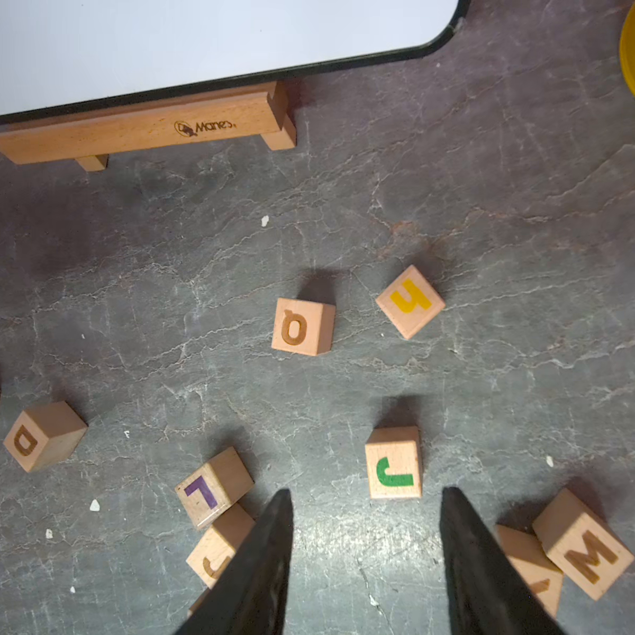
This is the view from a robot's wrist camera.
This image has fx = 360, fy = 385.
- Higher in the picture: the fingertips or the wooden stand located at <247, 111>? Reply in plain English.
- In the picture, the wooden stand located at <247, 111> appears higher than the fingertips.
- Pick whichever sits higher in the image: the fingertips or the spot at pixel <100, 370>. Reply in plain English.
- In the image, the spot at pixel <100, 370> appears higher than the fingertips.
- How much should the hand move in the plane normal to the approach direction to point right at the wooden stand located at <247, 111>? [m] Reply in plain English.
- You'd move 0.065 meters left and 0.092 meters up.
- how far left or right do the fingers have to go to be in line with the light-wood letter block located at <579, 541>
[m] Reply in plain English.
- Probably 0.110 meters right.
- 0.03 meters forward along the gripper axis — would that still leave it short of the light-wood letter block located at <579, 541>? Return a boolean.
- True
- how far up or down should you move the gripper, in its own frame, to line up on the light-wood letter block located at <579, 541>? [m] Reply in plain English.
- Nudge it 0.092 meters down.
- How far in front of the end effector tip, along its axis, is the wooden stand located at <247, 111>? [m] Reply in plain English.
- Roughly 0.156 meters.
